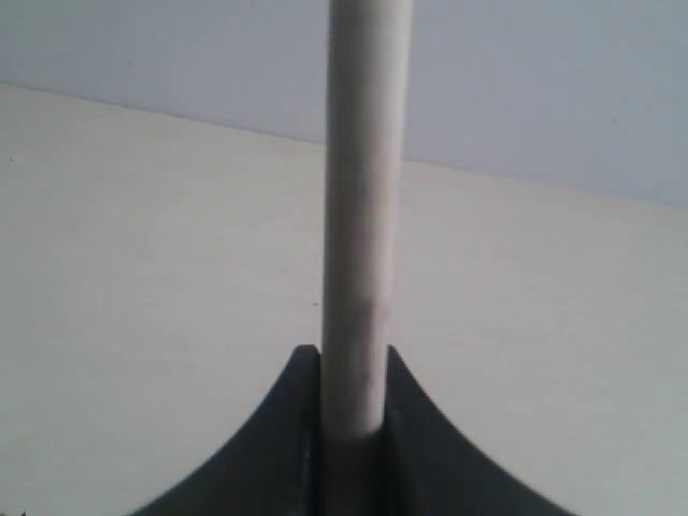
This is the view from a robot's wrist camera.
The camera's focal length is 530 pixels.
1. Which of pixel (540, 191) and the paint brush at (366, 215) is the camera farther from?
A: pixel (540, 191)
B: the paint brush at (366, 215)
A
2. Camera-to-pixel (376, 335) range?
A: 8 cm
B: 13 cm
A
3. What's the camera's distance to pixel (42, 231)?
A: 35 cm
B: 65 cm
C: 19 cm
A
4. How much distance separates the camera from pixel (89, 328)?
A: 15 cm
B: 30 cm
B
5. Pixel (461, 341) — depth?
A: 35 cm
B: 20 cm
A
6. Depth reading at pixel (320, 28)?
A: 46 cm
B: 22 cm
A
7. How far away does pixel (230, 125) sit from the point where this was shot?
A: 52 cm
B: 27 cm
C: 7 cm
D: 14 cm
A
